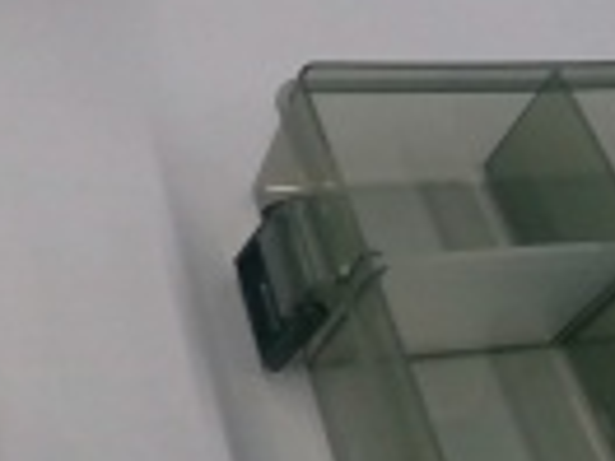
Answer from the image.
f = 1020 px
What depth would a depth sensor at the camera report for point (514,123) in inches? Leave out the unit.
9.9

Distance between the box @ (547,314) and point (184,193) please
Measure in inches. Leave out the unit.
3.3

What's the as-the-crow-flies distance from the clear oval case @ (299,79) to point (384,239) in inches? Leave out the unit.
clear oval case not found

